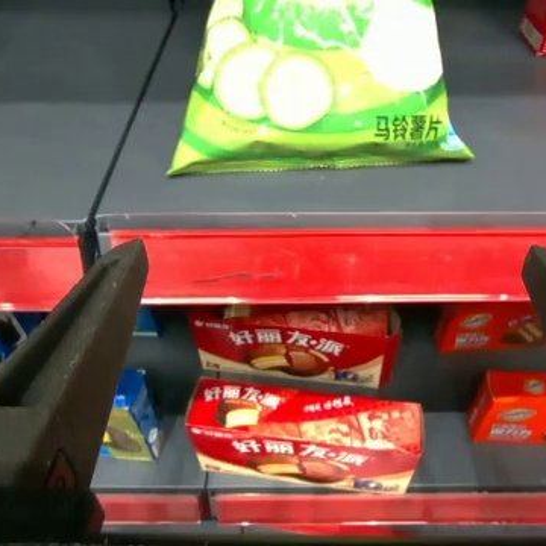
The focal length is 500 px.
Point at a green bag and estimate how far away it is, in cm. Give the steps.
Position in the image: (307, 76)
Opposite edges: (194, 87), (441, 78)
Size in the image = sqrt((441 - 194)^2 + (87 - 78)^2) = 247 px
Physical size ≈ 13.4 cm
Distance = focal length * physical size / size in the image = 500 * 13.4 / 247 = 27.1 cm
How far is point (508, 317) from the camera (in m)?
0.651
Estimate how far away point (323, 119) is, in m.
0.265
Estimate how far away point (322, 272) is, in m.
0.269
